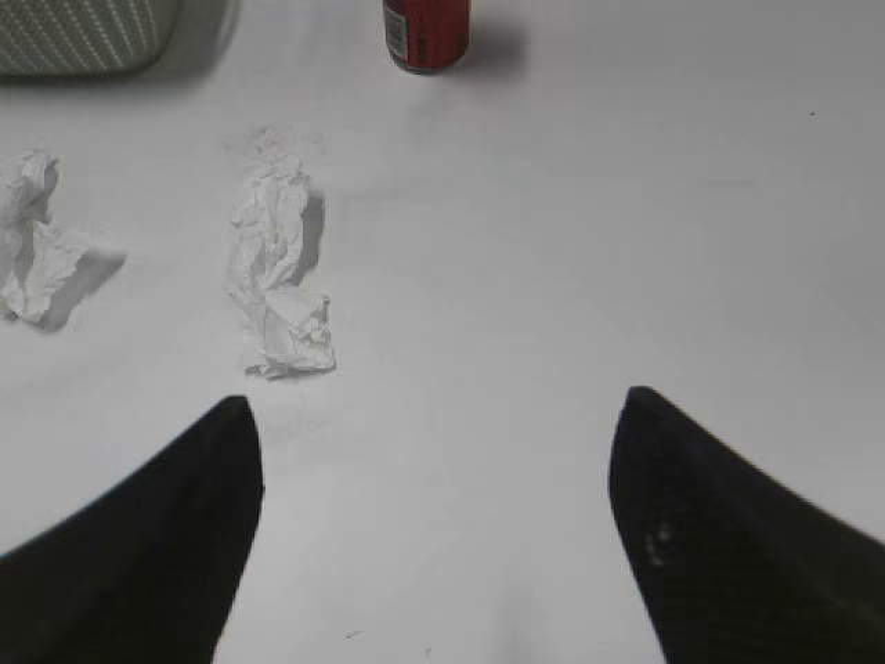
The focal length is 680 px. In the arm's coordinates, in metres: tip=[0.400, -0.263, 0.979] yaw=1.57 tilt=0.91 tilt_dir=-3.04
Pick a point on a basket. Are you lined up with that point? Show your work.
Basket: pixel (50, 38)
Where the gripper would land if lowered straight down: (492, 570)
Offset right in the image ≈ -0.243 m
Offset up in the image ≈ 0.298 m
Image right, in the arm's axes = (cos(yaw), sin(yaw)) = (cos(1.57), sin(1.57)) = (0.001, 1.000)
Image up, in the arm's axes = (-sin(yaw), cos(yaw)) = (-1.000, 0.001)
Move = offset right × image right + offset up × image up = -0.243 × (0.001, 1.000) + 0.298 × (-1.000, 0.001) = (-0.298, -0.243) m
New position = tip + move = (0.400, -0.263) + (-0.298, -0.243) = (0.102, -0.506) m
Length of the move = √((-0.298)² + (-0.243)²) = 0.385 m
Lined up (within 0.02 m)? 0.385 ≥ 0.02, so no
